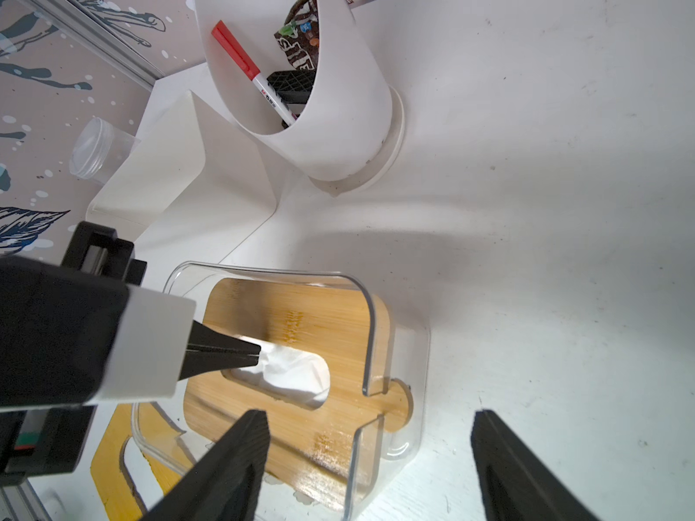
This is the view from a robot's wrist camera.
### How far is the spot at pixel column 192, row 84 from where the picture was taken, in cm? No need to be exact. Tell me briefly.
Looking through the camera, the spot at pixel column 192, row 84 is about 56 centimetres away.

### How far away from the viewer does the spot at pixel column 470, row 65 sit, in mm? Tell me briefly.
The range from the camera to the spot at pixel column 470, row 65 is 265 millimetres.

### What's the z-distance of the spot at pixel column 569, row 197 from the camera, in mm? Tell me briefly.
Along the camera's viewing axis, the spot at pixel column 569, row 197 is 199 millimetres out.

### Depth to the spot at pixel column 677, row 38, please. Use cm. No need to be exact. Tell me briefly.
In camera coordinates, the spot at pixel column 677, row 38 has a depth of 19 centimetres.

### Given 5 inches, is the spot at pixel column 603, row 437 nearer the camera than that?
no

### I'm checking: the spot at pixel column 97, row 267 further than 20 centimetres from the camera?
no

